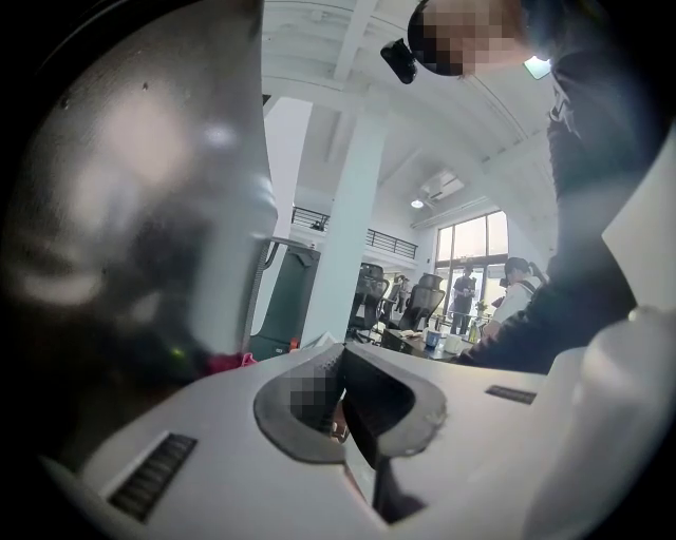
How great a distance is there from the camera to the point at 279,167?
6.240ft

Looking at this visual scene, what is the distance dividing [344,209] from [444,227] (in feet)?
23.634

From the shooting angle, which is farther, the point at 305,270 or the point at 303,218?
the point at 303,218

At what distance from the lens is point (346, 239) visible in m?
0.860

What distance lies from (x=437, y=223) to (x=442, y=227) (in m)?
0.287

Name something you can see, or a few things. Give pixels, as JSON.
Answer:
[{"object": "fridge wall", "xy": [127, 211]}]

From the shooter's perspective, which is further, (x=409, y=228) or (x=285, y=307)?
(x=409, y=228)

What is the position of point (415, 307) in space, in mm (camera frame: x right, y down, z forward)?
(867, 493, 1740)

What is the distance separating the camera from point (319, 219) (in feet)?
22.054

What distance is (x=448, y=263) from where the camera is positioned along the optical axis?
5963mm

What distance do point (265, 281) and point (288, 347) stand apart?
553mm

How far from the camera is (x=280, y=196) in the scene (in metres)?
2.518

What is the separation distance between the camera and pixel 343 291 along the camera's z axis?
84.9 centimetres

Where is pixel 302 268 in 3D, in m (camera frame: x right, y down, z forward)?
(-0.305, 0.023, 1.229)

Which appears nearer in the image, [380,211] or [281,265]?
[281,265]

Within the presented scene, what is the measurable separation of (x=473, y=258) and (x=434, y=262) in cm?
181.0

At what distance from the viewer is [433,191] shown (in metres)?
5.247

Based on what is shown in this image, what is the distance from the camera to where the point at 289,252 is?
122.0cm
